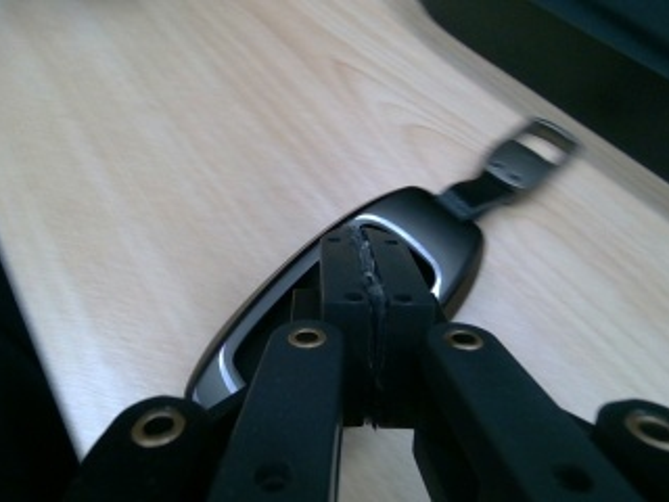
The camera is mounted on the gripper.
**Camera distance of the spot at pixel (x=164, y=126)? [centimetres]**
Approximately 16.4 centimetres

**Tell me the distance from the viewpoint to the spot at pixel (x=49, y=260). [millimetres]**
Approximately 131 millimetres

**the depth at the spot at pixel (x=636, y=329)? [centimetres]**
Approximately 12.8 centimetres

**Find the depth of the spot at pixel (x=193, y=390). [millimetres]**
Approximately 95 millimetres

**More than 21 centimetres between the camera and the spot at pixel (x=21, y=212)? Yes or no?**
No

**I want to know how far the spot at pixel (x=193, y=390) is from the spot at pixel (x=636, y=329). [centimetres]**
Approximately 11.9 centimetres

